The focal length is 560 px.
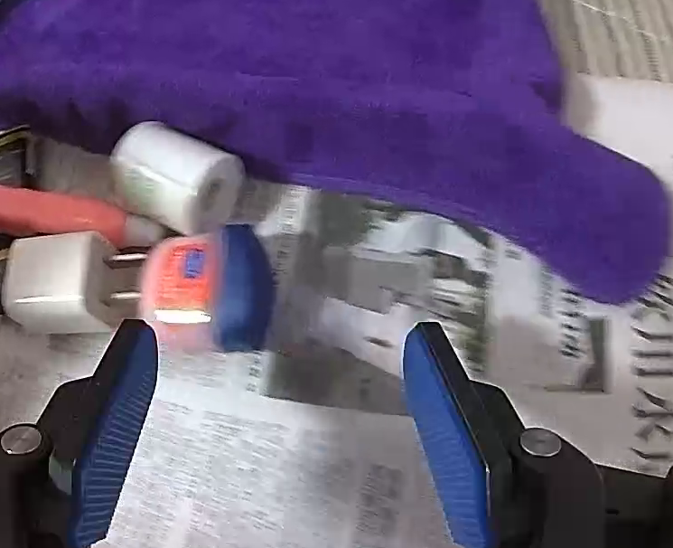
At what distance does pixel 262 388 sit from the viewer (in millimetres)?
155

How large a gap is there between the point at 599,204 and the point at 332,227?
0.081 metres

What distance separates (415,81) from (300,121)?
5.5cm

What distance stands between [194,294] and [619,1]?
213 mm

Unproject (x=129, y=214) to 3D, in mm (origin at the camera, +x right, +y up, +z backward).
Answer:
(-66, 18, -169)

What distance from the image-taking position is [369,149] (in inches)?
6.16

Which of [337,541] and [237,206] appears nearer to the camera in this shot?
[337,541]

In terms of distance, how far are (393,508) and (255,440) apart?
0.138 feet

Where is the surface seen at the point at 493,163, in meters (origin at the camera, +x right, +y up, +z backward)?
(0.043, 0.029, -0.145)

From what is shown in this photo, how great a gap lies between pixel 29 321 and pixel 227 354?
0.206 ft

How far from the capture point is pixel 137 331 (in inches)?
4.24

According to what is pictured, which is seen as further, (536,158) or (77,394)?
(536,158)

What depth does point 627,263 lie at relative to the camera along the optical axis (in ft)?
0.458

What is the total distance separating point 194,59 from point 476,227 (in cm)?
12.8

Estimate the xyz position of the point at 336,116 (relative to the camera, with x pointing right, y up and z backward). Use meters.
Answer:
(0.000, 0.043, -0.150)

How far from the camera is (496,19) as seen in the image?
165 mm

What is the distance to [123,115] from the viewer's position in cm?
16.9

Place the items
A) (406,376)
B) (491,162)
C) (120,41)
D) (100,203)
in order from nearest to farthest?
(406,376) < (491,162) < (100,203) < (120,41)

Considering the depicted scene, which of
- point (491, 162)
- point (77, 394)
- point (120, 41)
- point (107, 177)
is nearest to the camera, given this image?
point (77, 394)

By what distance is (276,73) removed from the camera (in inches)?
7.69

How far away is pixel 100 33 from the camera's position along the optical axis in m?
0.218

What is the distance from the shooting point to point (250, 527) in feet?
0.451
